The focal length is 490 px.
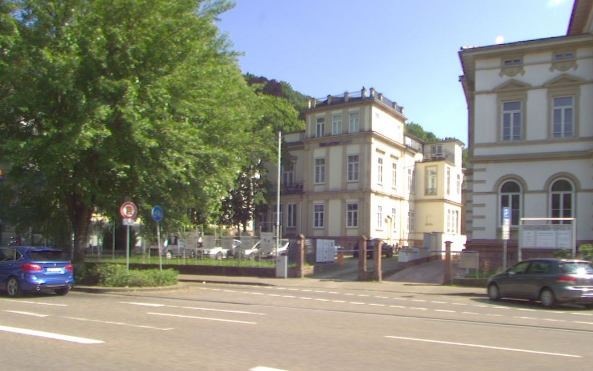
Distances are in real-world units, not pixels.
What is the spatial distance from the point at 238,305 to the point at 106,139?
8.15 metres

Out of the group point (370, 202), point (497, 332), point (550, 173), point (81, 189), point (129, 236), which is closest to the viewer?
point (497, 332)

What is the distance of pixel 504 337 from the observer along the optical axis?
28.6 feet

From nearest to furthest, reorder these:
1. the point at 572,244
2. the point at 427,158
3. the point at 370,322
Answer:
the point at 370,322, the point at 572,244, the point at 427,158

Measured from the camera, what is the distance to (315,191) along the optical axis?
47.8 m

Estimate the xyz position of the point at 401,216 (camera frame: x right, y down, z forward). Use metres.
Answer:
(10.66, 3.05, 49.71)

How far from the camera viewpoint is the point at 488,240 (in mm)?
26520

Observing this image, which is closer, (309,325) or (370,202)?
(309,325)

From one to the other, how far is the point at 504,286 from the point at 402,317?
6581 mm

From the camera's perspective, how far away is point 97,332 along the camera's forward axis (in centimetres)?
821

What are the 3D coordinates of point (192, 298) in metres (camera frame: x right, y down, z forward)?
(-3.26, 3.39, 15.27)

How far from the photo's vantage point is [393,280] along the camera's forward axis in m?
23.0

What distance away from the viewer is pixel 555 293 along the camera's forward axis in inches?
555

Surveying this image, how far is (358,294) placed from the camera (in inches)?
703

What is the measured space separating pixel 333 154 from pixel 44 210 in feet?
95.7

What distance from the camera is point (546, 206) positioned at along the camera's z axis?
2563cm

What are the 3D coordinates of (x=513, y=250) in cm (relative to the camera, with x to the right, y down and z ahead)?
(1161, 333, 2592)

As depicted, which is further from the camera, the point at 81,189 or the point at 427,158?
the point at 427,158

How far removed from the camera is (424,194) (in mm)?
52662

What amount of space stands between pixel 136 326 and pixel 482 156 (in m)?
22.7

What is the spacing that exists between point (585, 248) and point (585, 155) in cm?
450

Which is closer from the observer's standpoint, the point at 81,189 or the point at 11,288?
the point at 11,288

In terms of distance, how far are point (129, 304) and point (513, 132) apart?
22058 mm
